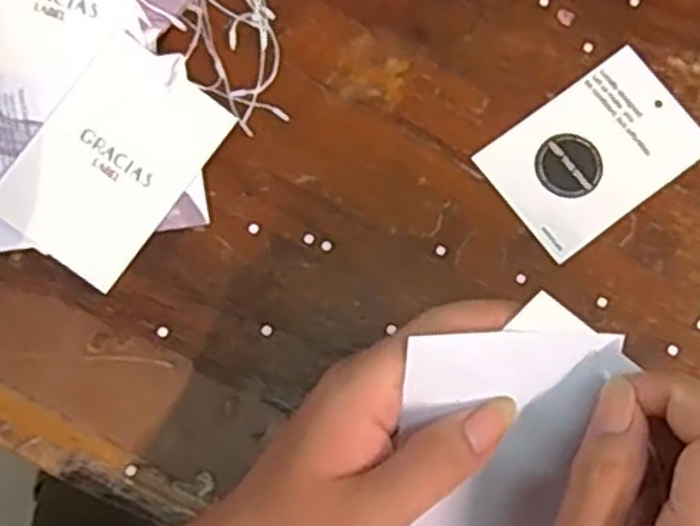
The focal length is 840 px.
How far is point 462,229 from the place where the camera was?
360 millimetres

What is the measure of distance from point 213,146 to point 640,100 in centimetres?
18.8

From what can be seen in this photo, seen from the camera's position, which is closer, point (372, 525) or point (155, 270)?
point (372, 525)

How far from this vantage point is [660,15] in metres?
0.382

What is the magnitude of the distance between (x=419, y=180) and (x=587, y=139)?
77 millimetres

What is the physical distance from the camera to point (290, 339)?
13.87 inches

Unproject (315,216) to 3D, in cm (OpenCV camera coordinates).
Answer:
(-1.5, -2.0, 36.3)

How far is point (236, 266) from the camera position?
361mm

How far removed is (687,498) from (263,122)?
23.5 centimetres

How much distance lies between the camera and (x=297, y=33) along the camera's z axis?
1.265 feet

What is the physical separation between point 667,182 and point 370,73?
0.459 feet

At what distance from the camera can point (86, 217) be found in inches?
14.06

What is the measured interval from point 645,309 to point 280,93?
18.4 cm

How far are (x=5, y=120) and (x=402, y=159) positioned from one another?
0.537ft

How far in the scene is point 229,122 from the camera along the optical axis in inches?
14.20

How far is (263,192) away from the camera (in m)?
0.366

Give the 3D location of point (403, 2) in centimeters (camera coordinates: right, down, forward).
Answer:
(2.5, -11.9, 38.8)

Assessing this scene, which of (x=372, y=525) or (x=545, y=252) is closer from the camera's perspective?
(x=372, y=525)

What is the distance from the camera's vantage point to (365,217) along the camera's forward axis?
1.192 feet

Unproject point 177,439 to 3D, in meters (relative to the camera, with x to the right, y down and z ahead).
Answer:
(-0.068, 0.071, 0.341)
